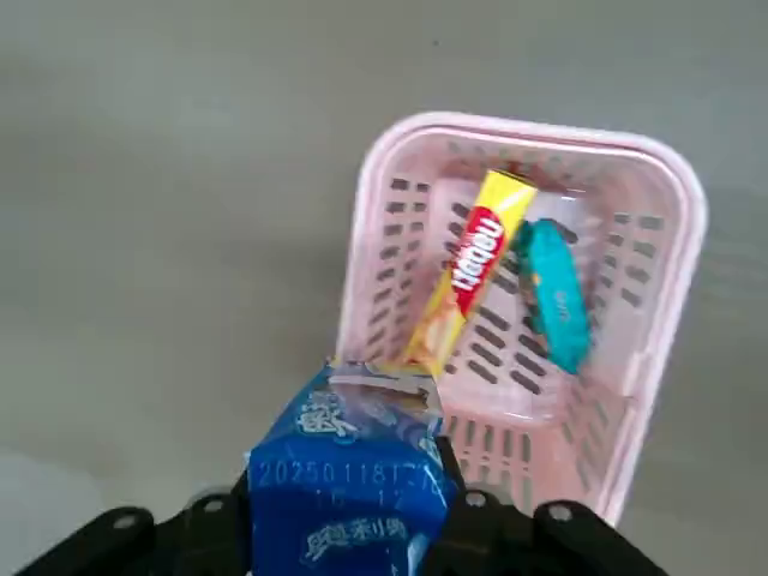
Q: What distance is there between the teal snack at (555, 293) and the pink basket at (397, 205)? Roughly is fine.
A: 15 cm
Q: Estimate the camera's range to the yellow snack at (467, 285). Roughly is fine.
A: 35 cm
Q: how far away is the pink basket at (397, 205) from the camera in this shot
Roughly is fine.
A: 33 cm
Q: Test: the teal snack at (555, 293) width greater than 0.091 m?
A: no
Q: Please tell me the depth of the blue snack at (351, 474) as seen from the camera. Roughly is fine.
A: 12 cm
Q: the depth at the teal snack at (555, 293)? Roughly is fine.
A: 38 cm
